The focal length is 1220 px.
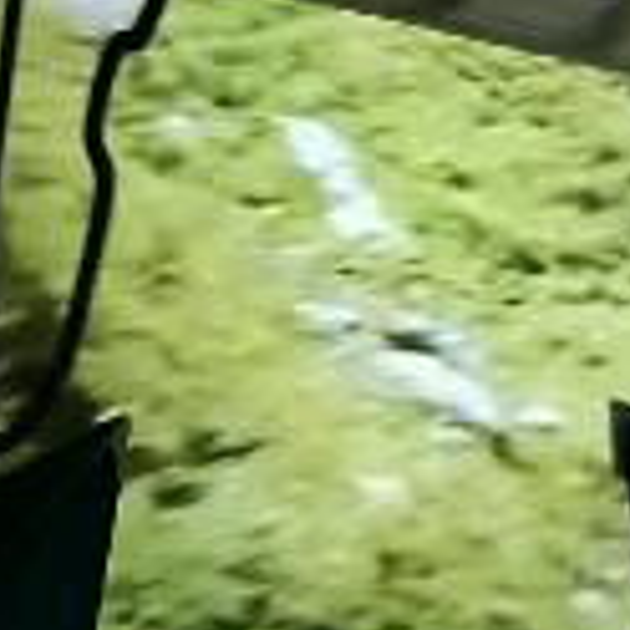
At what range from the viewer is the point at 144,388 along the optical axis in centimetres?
30.5

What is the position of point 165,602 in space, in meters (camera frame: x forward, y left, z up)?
(0.307, 0.037, -0.072)

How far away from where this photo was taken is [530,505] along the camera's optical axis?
298 millimetres

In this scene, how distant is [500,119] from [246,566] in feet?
0.414

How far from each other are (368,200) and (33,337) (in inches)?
3.57

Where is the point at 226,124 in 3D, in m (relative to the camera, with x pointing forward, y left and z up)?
(0.300, 0.022, 0.047)

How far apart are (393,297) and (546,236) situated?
4.0cm

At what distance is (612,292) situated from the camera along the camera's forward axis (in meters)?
0.294

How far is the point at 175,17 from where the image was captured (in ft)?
0.980

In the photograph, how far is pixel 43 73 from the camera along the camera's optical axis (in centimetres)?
30.3

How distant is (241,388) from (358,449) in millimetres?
32

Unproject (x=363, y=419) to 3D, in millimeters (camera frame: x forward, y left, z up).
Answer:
(300, -12, -26)

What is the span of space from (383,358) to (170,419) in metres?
0.055

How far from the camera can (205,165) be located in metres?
0.301

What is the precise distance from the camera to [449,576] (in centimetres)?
30.0

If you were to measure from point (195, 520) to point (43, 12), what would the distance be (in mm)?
132

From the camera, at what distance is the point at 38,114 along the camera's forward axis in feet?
0.997

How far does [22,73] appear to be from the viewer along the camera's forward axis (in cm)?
30.4
